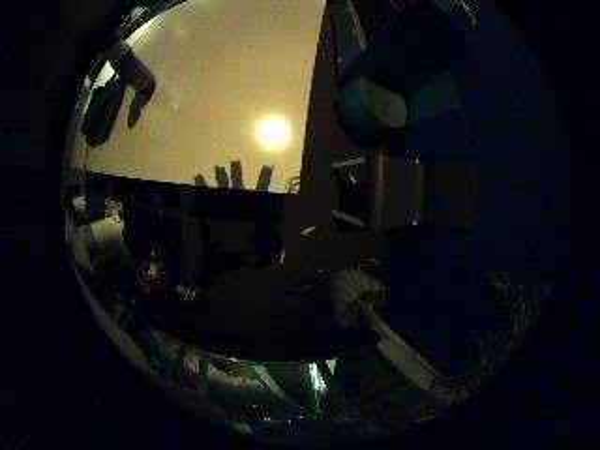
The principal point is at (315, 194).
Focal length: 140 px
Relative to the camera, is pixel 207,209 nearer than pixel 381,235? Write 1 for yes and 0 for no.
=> 1
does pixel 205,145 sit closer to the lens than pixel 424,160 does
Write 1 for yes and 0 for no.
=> 1
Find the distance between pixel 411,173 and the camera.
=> 32.6 in.
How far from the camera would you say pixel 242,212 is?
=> 35.9 in.
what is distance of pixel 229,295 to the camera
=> 33.6 in.
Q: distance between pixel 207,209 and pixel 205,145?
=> 34.5 in.
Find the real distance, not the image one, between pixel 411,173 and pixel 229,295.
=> 65.8 in.
